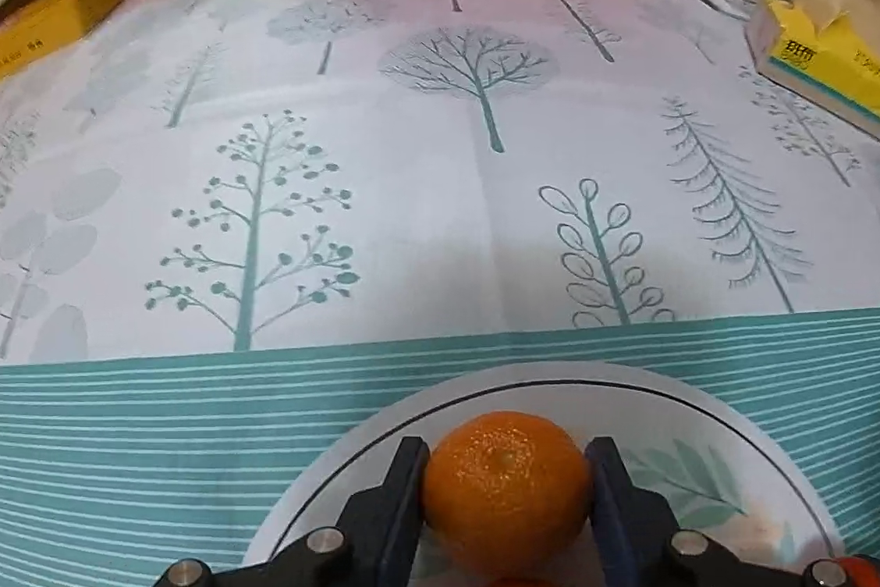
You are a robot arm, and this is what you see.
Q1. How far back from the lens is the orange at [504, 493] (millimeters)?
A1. 97 millimetres

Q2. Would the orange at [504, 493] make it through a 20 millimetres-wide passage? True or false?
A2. False

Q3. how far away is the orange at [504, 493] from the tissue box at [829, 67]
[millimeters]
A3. 371 millimetres

